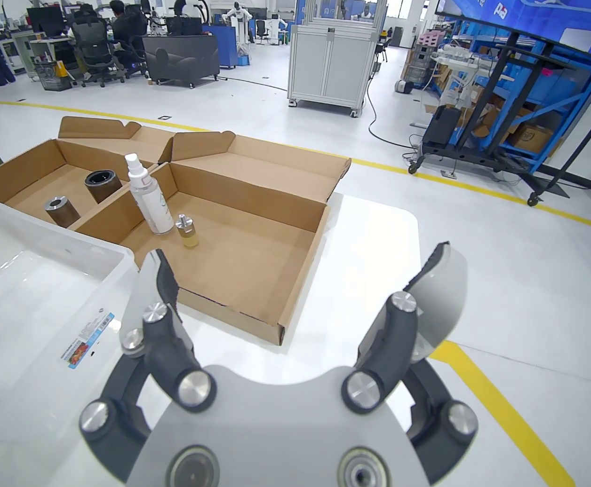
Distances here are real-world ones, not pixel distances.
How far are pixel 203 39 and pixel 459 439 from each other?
4.54m

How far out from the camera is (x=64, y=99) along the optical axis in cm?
260.7

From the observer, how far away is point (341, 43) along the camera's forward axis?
2079 mm

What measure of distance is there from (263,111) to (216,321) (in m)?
2.85

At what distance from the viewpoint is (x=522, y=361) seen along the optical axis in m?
0.84

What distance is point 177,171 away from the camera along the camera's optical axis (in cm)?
43.3

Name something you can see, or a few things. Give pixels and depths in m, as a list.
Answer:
- sleeve (61, 211): 0.347 m
- bin (67, 259): 0.317 m
- bottle (145, 198): 0.327 m

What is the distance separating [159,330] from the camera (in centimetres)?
7.5

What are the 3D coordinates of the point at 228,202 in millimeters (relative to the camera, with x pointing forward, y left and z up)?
(443, 135, 82)

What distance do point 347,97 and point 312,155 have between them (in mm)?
2352

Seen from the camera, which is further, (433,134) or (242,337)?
(433,134)

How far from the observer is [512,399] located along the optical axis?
74.7 centimetres

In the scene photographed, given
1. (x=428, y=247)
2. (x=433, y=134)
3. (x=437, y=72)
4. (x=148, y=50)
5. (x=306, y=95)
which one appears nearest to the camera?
(x=428, y=247)

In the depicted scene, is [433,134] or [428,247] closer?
[428,247]

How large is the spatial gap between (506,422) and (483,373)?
162 mm

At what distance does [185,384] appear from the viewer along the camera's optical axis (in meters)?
0.06

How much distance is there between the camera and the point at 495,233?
1.33 meters

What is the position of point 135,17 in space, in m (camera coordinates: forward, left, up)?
(2.781, 2.342, 3.313)
